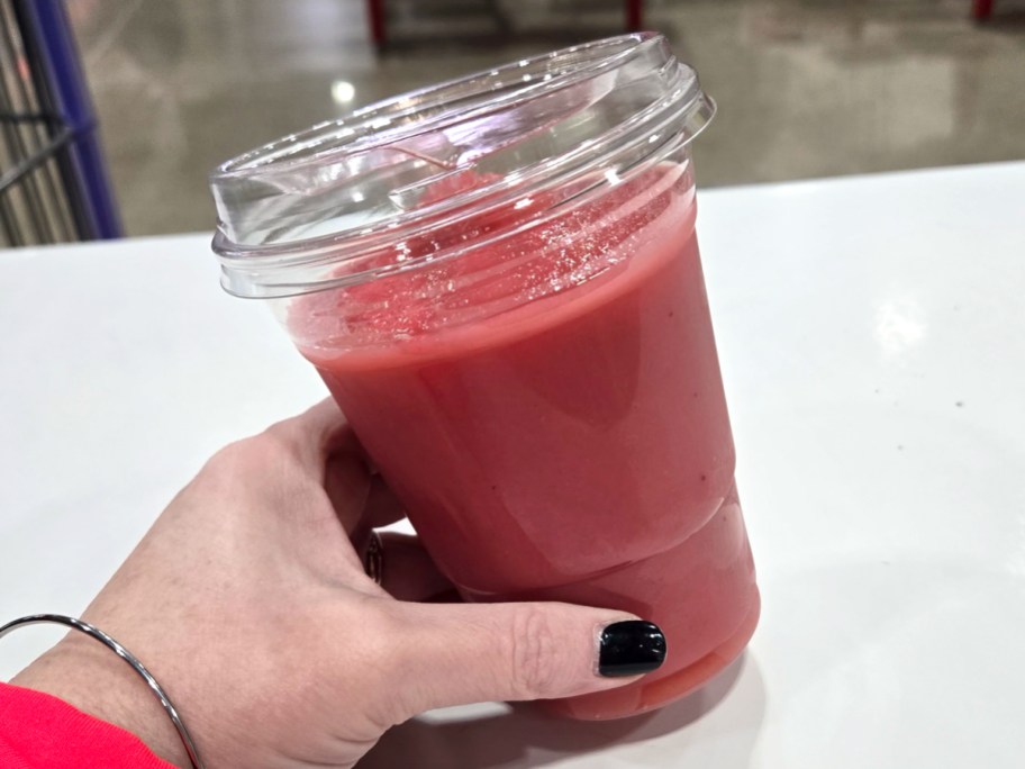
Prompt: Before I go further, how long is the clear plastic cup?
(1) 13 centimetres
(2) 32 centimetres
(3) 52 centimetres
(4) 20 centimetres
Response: (1)

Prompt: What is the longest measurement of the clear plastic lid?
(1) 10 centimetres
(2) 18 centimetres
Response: (1)

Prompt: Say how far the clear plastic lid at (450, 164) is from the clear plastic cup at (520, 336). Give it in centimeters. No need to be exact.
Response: 4 centimetres

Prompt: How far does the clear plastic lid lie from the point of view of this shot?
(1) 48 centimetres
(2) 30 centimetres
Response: (2)

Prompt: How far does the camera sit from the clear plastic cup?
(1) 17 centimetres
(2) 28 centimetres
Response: (2)

